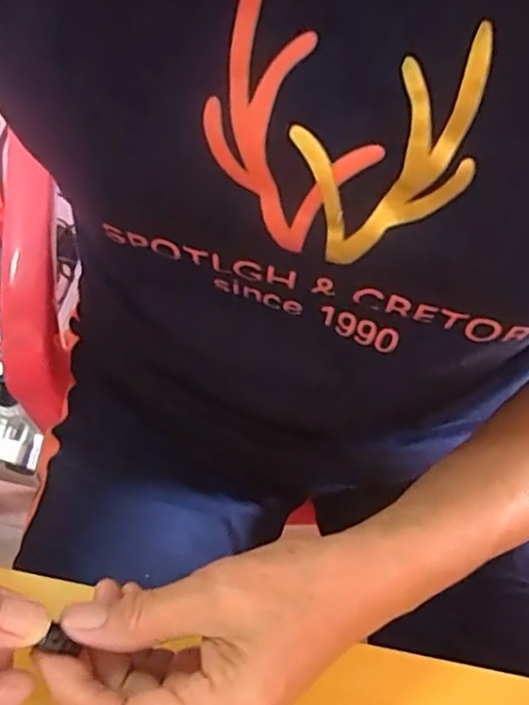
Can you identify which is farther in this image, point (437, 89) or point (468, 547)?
point (468, 547)

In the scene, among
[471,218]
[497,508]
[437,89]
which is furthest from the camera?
[497,508]

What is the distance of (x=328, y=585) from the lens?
235mm

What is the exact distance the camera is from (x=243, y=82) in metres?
0.209

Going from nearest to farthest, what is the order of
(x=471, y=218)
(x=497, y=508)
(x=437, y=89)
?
(x=437, y=89)
(x=471, y=218)
(x=497, y=508)

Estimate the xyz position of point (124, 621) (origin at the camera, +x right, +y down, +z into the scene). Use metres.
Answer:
(-0.052, 0.101, 0.220)

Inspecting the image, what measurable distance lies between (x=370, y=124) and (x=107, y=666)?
214 millimetres

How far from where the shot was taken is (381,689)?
0.288 meters

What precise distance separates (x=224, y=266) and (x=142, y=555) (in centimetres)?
22.7

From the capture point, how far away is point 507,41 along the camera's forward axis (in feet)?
0.596

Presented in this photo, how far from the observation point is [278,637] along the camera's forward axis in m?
0.214

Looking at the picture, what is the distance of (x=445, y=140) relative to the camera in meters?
0.200

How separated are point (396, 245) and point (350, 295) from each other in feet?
0.114

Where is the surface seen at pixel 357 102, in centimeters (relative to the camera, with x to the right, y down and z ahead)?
(2.7, -6.9, 20.4)

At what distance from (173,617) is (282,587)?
4.2cm

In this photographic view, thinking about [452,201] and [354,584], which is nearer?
[452,201]

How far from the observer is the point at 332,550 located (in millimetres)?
245

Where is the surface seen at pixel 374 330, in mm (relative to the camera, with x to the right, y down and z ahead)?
(46, -6, 274)

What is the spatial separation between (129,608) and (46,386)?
249mm

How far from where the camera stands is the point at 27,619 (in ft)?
0.685

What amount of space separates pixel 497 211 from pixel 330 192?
5.1 centimetres

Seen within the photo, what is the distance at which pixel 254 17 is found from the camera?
202 millimetres
